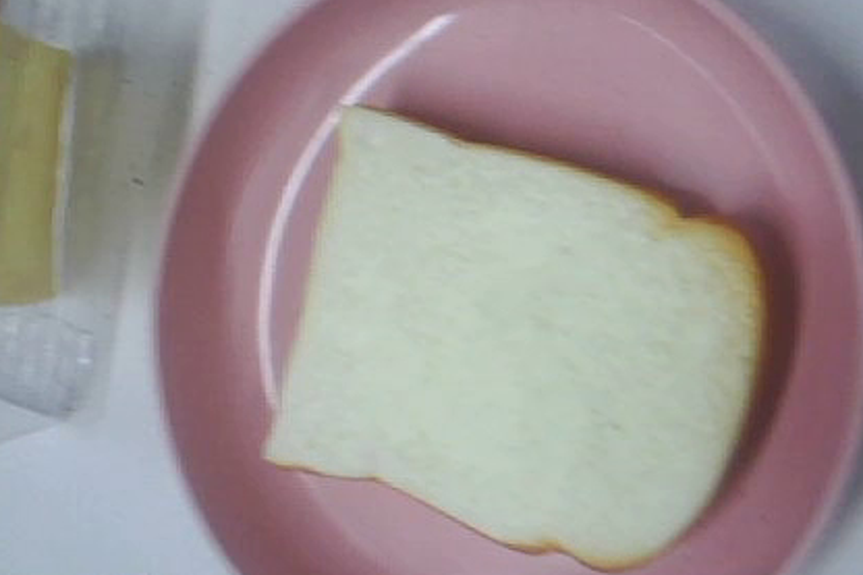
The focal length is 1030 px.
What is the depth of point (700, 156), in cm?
26.6
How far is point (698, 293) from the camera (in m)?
0.251
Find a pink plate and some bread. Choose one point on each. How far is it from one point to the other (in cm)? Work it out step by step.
Pink plate: pixel (546, 42), depth ≈ 27.8 cm
Bread: pixel (530, 345), depth ≈ 26.7 cm
Offset across the image ≈ 8.1 cm
Depth offset = 27.8 − 26.7 = 1.1 cm
Total distance = √(offset across the image² + depth offset²) = √(8.1² + 1.1²) = 8.2 cm
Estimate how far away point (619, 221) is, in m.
0.257
